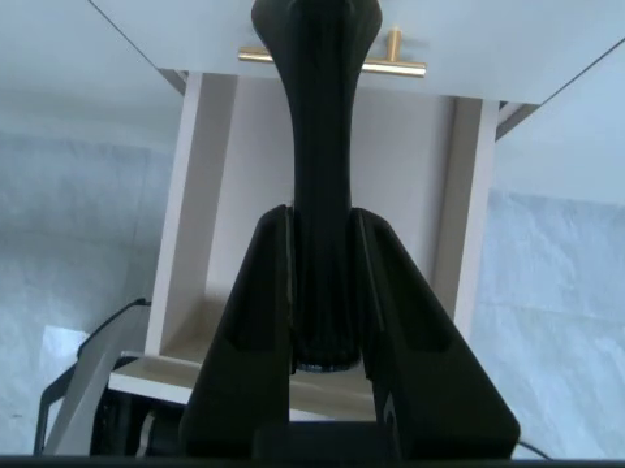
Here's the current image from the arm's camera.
**Which one is more in the foreground, the spot at (33, 354) or the open drawer at (192, 221)? Reply in plain English.**
Closer: the open drawer at (192, 221)

**Guess how far the spot at (85, 411) is from the lens. Reply in plain English.**
31 inches.

**Which is farther out, the spot at (568, 317) or the spot at (172, 303)? Reply in plain English.**
The spot at (568, 317) is further away.

**Need depth of the spot at (576, 441) from the camera. Reply in plain English.**
Estimated at 38 inches.

**In this picture, how far from the camera is the spot at (60, 363)? Reply in plain English.**
I'd say 43 inches.

**What's the z-distance of the spot at (624, 277) from the camera? Reply in plain English.**
Roughly 37 inches.

